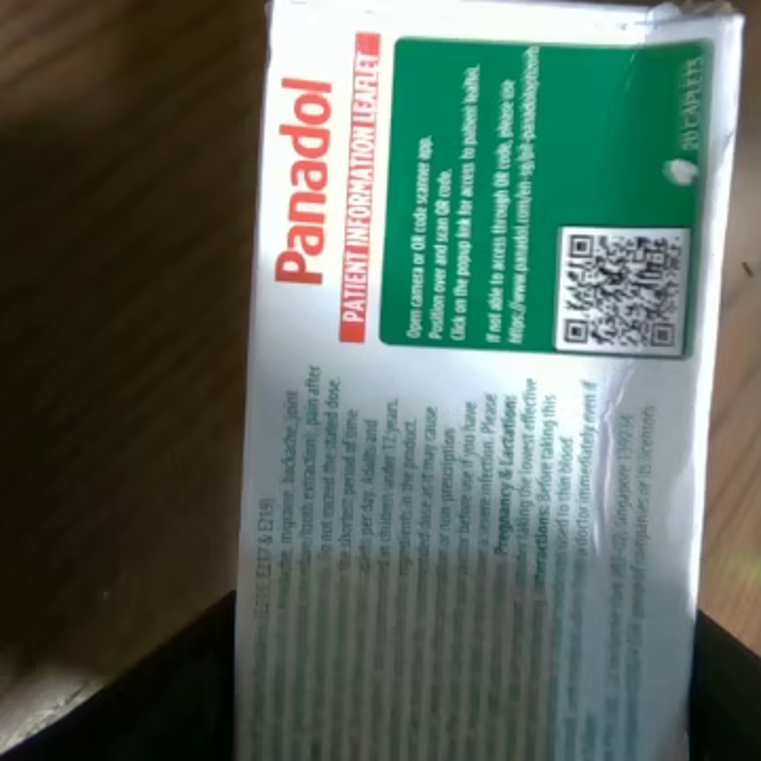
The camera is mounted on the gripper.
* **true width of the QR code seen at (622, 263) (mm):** 13
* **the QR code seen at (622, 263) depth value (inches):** 2.6
